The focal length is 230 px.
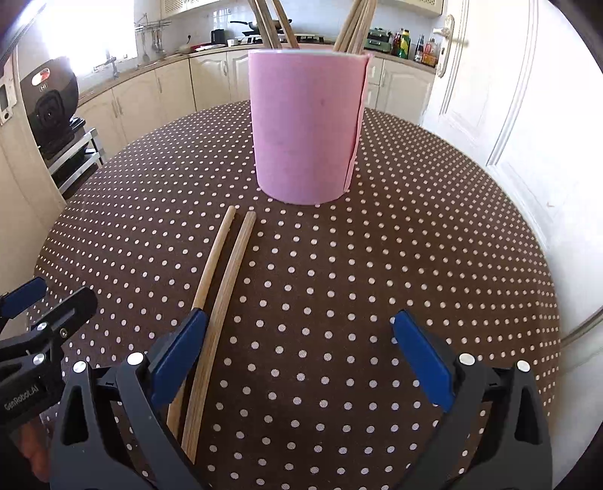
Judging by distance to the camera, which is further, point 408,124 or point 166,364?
point 408,124

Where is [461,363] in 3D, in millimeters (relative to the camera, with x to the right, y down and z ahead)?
(56, 41, 60)

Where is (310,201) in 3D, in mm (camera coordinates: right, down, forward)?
(7, -34, 171)

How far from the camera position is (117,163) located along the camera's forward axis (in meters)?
0.225

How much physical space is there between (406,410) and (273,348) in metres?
0.078

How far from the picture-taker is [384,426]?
84 mm

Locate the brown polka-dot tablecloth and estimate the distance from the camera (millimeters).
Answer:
[396,264], 144 millimeters

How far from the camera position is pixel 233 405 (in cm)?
9.0

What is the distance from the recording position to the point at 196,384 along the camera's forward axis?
91 millimetres

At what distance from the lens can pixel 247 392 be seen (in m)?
0.095

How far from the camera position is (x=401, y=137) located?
0.273 m

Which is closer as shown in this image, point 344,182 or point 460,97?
point 344,182

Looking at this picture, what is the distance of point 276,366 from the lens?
4.10 inches

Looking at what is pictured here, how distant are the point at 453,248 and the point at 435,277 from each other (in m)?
0.038

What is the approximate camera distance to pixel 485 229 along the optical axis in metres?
0.170

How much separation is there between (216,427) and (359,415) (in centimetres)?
7.0

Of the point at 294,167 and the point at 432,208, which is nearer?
the point at 294,167

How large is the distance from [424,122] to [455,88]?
230 millimetres
